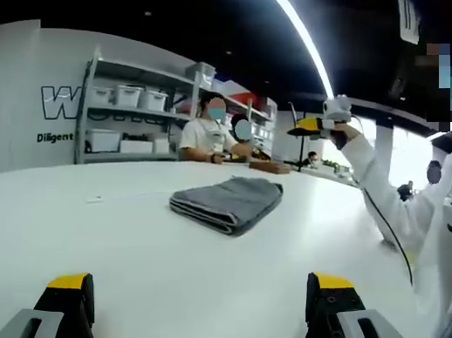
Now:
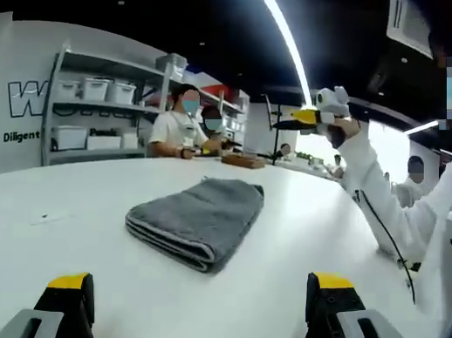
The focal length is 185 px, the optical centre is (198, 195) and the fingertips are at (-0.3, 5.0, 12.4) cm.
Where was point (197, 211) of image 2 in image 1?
[225, 197]
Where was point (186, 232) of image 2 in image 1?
[216, 206]
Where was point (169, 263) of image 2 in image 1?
[202, 227]
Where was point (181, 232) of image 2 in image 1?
[212, 206]
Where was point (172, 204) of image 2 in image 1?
[205, 192]
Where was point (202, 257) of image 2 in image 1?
[227, 222]
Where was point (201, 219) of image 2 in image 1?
[228, 201]
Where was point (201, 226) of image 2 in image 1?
[228, 204]
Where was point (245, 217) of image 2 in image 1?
[263, 203]
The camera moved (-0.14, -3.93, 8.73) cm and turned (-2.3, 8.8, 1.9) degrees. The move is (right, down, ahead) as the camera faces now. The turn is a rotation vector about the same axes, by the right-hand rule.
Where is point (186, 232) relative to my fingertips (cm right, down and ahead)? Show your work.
In image 1: (216, 206)
Lens distortion: small
Without the rotation = (216, 206) rotated by (2.3, -8.8, -1.9) degrees = (188, 198)
Parallax in y = 198 - 232 = -34 px
Pixels from centre = 198 - 195 = 3 px
Depth = (focal length · move down - pixels from centre · move ahead) / parallax = (185 · (-3.93) - 3 · 8.73) / (-34) = (-727.05 - 26.19) / (-34) = -753.24 / (-34) = 22.2 cm
Right of the camera = (x - centre x) · depth / focal length = (186 - 198) · 22.2 / 185 = -1.4 cm
Down from the camera = (y - centre y) · depth / focal length = (232 - 195) · 22.2 / 185 = 4.4 cm
Offset = (right, down, depth) - fingertips = (-1.4, 4.4, 22.2) - (-0.3, 5.0, 12.4) = (-1.1, -0.6, 9.8) cm
Between the fingers? no
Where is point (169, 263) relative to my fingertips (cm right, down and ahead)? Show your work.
In image 1: (202, 227)
Lens distortion: too large to triangulate
Depth by eye ≈ 20.7 cm
Right of the camera ≈ -3.4 cm
Down from the camera ≈ 8.1 cm
Offset = (right, down, depth) - fingertips = (-3.4, 8.1, 20.7) - (-0.3, 5.0, 12.4) = (-3.1, 3.1, 8.3) cm
Between the fingers? no
